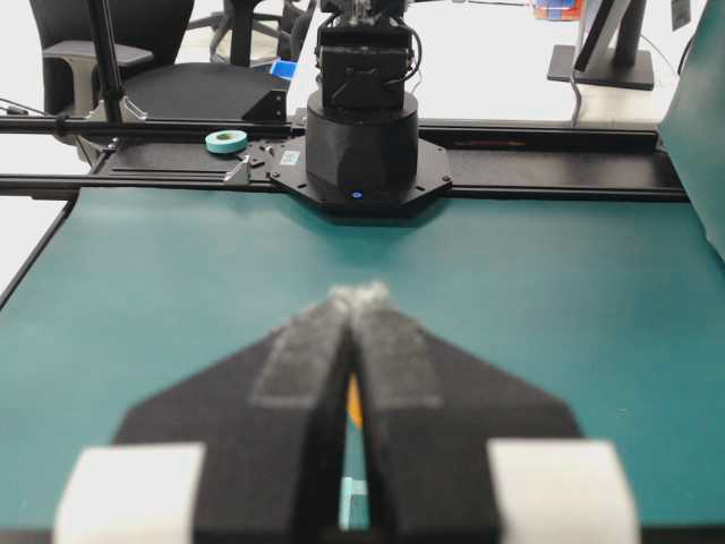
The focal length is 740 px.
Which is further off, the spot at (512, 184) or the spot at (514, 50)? the spot at (514, 50)
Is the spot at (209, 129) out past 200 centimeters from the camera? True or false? false
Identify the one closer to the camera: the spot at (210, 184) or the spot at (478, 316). the spot at (478, 316)
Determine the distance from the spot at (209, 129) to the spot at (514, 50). 63.2 centimeters
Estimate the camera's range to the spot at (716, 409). 55.7 centimeters
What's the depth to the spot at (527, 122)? 97.1 centimeters
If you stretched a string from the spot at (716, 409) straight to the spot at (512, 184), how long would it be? 37.8 centimeters
